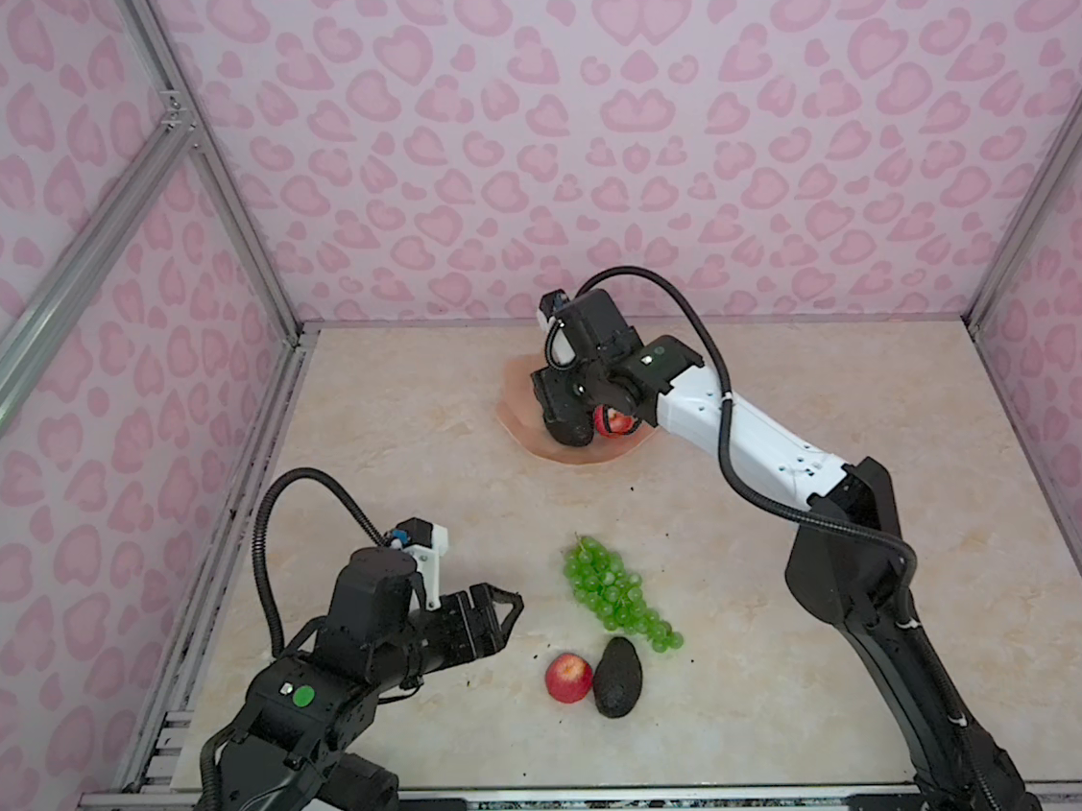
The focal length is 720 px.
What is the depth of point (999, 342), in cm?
122.3
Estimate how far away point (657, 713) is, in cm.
83.2
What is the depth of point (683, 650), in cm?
87.4
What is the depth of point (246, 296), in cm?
116.5
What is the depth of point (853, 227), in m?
1.125
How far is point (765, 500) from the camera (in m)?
0.530
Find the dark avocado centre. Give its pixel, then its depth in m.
(616, 686), 0.800 m
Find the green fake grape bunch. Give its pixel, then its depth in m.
(594, 572), 0.907 m
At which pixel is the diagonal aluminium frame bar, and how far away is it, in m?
(170, 133), 0.908 m
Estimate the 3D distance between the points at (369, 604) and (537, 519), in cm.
44.0
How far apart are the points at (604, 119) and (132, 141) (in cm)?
59.2
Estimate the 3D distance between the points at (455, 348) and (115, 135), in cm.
54.3
